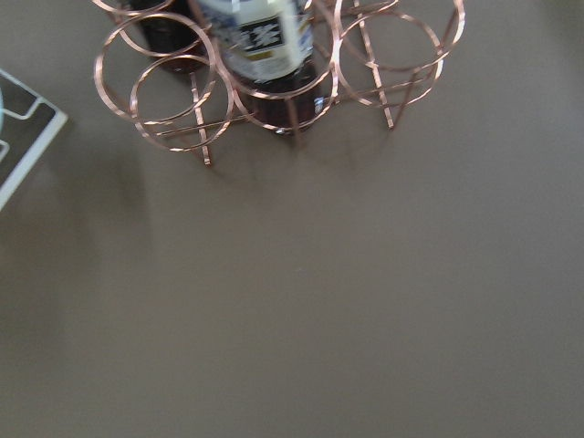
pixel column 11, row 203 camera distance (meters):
0.395
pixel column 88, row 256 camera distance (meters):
0.383
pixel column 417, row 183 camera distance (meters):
0.381
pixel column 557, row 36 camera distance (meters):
0.400
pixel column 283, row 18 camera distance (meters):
0.249
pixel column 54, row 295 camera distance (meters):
0.378
